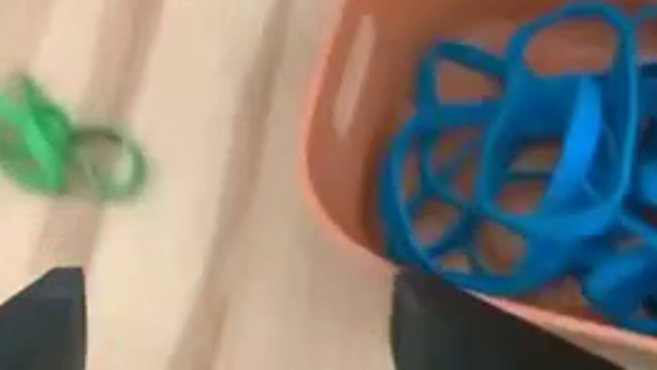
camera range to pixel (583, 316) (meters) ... 0.209
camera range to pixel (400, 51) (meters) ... 0.239
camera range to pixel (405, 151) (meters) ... 0.233
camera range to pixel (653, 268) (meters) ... 0.200
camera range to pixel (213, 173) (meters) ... 0.256
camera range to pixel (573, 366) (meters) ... 0.084
